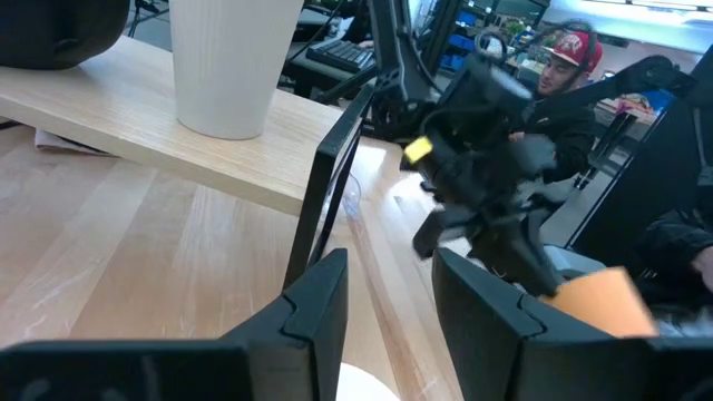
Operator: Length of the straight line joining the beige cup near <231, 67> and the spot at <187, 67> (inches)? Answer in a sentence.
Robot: Going straight from the beige cup near <231, 67> to the spot at <187, 67> covers 1.0 inches.
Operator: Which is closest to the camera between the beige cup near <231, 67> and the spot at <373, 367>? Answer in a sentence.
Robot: Comparing the beige cup near <231, 67> with the spot at <373, 367>, the nearer to the camera is the beige cup near <231, 67>.
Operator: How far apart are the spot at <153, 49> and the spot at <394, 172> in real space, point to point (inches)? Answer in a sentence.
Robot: As the crow flies, the spot at <153, 49> to the spot at <394, 172> is 17.1 inches.
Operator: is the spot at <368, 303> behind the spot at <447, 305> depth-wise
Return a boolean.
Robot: True
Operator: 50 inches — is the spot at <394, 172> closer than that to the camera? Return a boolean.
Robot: True
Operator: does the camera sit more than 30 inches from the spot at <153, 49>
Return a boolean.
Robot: False
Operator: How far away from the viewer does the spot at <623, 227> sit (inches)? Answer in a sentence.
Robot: Along the camera's viewing axis, the spot at <623, 227> is 84.0 inches out.
